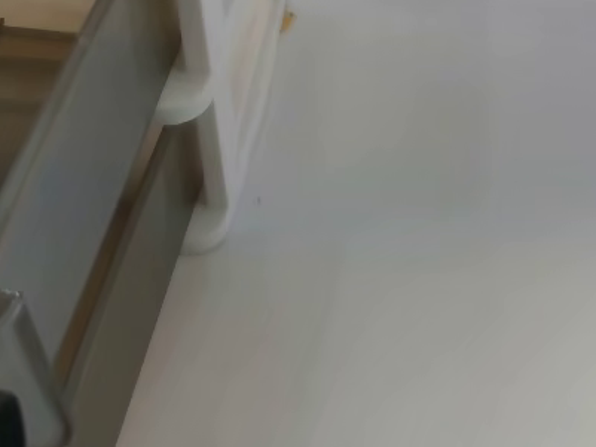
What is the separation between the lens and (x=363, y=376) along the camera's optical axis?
1.386ft

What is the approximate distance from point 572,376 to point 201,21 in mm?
233

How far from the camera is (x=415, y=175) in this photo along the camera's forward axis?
1.634 ft

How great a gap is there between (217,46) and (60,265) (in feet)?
0.44

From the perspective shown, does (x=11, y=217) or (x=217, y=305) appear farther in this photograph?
(x=217, y=305)

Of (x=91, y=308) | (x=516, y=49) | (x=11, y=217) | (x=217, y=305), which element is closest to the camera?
(x=11, y=217)

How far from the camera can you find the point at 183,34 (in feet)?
1.25

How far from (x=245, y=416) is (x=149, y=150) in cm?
12.7

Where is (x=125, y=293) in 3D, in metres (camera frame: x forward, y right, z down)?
(0.380, -0.071, 0.029)

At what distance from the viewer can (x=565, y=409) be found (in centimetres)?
41.1

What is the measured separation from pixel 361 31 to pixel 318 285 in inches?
7.90

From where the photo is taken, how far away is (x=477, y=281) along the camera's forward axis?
454 mm

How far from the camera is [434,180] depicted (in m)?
0.50

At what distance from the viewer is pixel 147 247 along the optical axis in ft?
1.33

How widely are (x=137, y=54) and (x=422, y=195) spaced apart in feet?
0.63

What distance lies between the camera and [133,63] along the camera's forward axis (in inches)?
14.09

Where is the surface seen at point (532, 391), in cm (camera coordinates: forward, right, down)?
(41.7, 10.8, 7.7)

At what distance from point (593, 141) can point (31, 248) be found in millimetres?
344

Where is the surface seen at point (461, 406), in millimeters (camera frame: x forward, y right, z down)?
(412, 74, 83)

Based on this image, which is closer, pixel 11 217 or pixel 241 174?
pixel 11 217

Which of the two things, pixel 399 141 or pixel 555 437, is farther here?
pixel 399 141

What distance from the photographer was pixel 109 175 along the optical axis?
1.144 feet

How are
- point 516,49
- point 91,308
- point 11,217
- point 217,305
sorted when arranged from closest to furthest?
point 11,217
point 91,308
point 217,305
point 516,49
